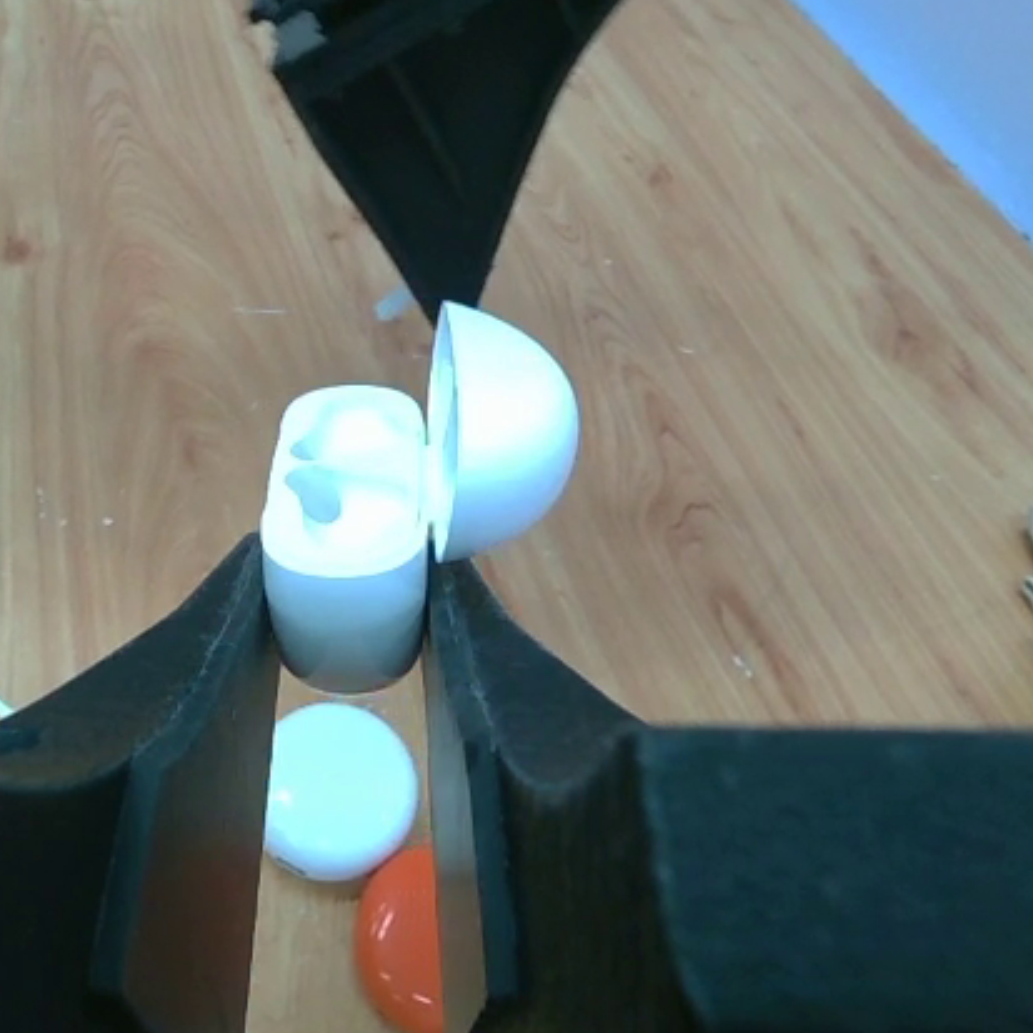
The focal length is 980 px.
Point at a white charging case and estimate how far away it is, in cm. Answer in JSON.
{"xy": [383, 488], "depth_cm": 12.6}
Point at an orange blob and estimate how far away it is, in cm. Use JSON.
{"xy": [393, 929], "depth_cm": 24.9}
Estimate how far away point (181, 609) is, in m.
0.111
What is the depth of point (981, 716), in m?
0.359
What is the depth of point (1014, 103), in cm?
63.7
